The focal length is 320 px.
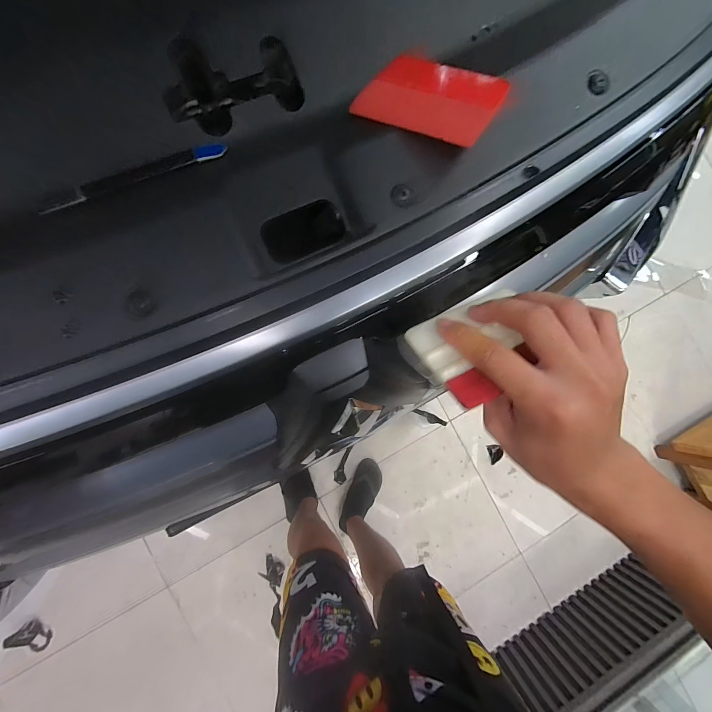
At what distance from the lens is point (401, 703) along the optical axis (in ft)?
1.295

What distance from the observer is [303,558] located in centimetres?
63.0

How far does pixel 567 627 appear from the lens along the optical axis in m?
1.159

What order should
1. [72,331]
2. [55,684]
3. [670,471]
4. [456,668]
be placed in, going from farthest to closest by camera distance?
[670,471], [55,684], [456,668], [72,331]

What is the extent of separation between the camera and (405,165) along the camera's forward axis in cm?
23.7

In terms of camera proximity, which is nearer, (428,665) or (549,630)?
(428,665)

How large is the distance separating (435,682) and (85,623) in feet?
4.554

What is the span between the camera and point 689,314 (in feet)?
4.925

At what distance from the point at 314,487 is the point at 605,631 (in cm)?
113.5

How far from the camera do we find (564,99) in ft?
0.873

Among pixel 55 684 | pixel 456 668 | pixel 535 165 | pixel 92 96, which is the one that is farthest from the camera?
pixel 55 684

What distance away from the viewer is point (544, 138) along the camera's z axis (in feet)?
0.859

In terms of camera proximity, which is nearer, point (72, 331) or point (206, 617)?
point (72, 331)

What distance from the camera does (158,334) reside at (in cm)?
21.2

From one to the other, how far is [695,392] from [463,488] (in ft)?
4.168

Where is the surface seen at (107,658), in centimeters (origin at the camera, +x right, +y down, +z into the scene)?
(-90.6, 110.5, 115.2)

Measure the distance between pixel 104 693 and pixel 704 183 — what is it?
3.482 m

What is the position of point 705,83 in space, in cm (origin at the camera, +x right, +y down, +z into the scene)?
(31.9, -24.9, 28.9)

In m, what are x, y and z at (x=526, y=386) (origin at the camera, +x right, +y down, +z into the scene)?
(0.099, 0.017, 0.182)

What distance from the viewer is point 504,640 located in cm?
121.8

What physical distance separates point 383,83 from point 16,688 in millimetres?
2004

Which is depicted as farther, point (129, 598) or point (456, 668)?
point (129, 598)

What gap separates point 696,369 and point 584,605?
1.212 m
